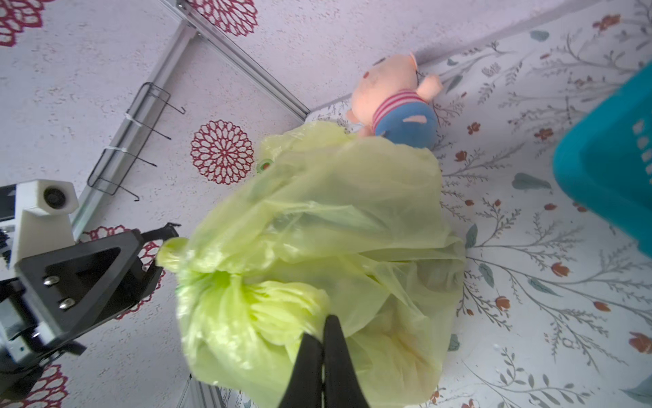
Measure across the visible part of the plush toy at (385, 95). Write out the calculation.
Actual span ≈ 11.8 cm
Edges: (355, 89), (429, 104)
Apparent span = √((429 - 355)² + (104 - 89)²) = 76 px
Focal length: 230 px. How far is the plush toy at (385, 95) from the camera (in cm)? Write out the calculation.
Distance from the camera = focal length · actual span / apparent span = 230 · 11.8 / 76 = 35.7 cm
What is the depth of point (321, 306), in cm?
9.2
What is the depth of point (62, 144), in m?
0.469
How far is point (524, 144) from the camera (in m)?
0.257
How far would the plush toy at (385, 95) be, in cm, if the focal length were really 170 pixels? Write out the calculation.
Distance from the camera = focal length · actual span / apparent span = 170 · 11.8 / 76 = 26.4 cm
